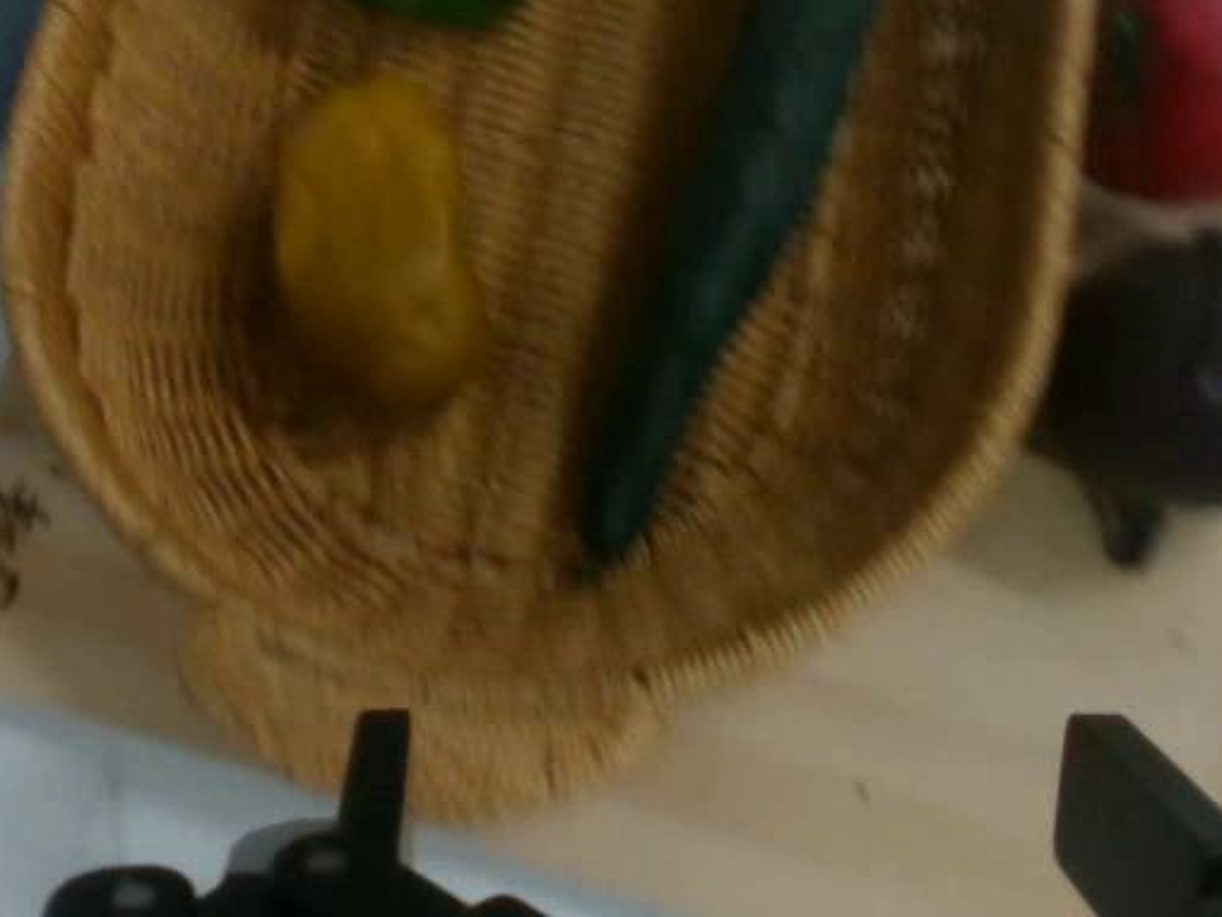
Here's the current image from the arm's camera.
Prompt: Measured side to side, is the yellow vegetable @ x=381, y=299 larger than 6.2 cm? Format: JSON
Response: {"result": false}

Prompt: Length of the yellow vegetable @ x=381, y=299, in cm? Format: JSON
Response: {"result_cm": 8.7}

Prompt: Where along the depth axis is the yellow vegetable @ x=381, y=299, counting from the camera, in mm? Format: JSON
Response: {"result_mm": 379}

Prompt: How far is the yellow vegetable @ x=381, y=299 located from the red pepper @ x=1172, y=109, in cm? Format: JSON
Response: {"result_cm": 22.1}

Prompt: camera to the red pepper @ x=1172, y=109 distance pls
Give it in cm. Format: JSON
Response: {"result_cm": 39.8}

